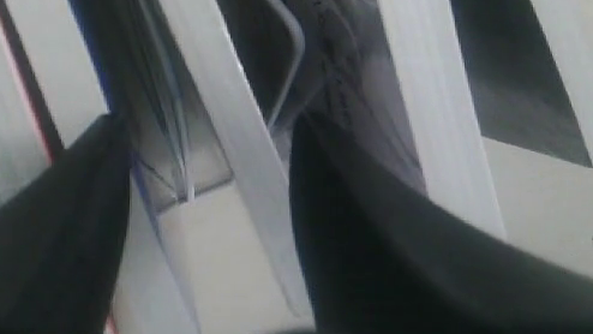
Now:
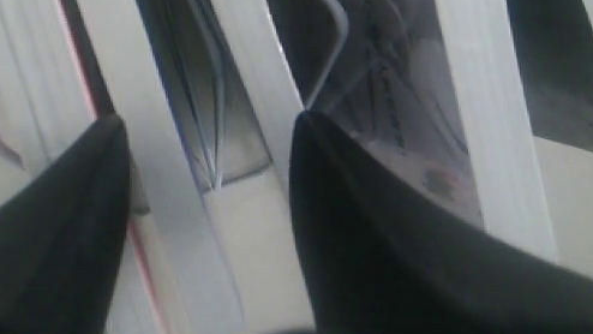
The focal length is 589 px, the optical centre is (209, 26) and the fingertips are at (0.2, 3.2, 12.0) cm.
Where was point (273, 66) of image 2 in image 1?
[230, 79]
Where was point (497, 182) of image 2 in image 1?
[451, 196]
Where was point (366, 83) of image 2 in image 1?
[324, 96]
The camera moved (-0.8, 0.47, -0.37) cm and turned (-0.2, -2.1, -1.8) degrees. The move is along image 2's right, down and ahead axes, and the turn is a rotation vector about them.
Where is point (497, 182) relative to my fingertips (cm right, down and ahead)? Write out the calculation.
Match in image 1: (451, 196)
Lens distortion: small
Corrected for the turn = (451, 196) rotated by (0.2, 2.1, 1.8) degrees = (471, 204)
Parallax in x = 471 - 497 = -26 px
Pixels from centre = 471 - 209 = 262 px
Depth = (focal length × move right - pixels from centre × move ahead) / parallax = (589 × (-0.8) - 262 × (-0.37)) / (-26) = (-471.2 - (-96.94)) / (-26) = -374.26 / (-26) = 14.4 cm
Right of the camera = (x - centre x) × depth / focal length = (497 - 209) × 14.4 / 589 = 7.0 cm
Down from the camera = (y - centre y) × depth / focal length = (182 - 26) × 14.4 / 589 = 3.8 cm
From the fingertips = (right, down, depth) - fingertips = (7.0, 3.8, 14.4) - (0.2, 3.2, 12.0) = (6.8, 0.6, 2.4) cm
Between the fingers? no
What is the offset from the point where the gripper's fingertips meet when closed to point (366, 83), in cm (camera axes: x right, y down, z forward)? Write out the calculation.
Match in image 1: (324, 96)
Lens distortion: small
Corrected for the turn = (324, 96) rotated by (0.2, 2.1, 1.8) degrees = (344, 98)
Parallax in x = 344 - 366 = -22 px
Pixels from centre = 344 - 209 = 135 px
Depth = (focal length × move right - pixels from centre × move ahead) / parallax = (589 × (-0.8) - 135 × (-0.37)) / (-22) = (-471.2 - (-49.95)) / (-22) = -421.25 / (-22) = 19.1 cm
Right of the camera = (x - centre x) × depth / focal length = (366 - 209) × 19.1 / 589 = 5.1 cm
Down from the camera = (y - centre y) × depth / focal length = (83 - 26) × 19.1 / 589 = 1.8 cm
From the fingertips = (right, down, depth) - fingertips = (5.1, 1.8, 19.1) - (0.2, 3.2, 12.0) = (4.9, -1.4, 7.1) cm
Between the fingers? no
